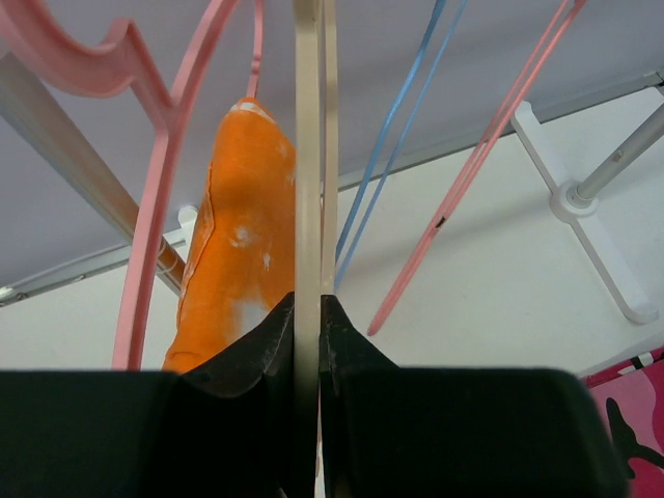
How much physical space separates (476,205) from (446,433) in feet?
2.038

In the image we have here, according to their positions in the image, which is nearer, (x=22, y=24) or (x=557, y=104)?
(x=22, y=24)

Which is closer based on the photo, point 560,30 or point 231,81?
point 231,81

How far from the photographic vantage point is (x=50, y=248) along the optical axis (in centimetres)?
54.5

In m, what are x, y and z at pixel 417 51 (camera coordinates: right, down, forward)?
(0.104, -0.237, 0.468)

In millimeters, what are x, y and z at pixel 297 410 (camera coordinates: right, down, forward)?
(-7, 38, 99)

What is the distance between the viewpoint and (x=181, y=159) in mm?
484

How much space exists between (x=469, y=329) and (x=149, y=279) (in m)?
0.456

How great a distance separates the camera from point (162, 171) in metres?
0.187

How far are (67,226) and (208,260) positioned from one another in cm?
36.0

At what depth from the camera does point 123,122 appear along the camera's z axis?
40.6cm

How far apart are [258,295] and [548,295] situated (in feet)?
1.422

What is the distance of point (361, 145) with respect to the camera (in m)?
0.594

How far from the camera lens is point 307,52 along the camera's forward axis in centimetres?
11.3

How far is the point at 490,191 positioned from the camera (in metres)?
0.616

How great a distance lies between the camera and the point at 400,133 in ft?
1.973

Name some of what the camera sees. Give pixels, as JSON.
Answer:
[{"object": "hanger", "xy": [308, 155]}]

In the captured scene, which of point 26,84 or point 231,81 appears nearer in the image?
point 26,84
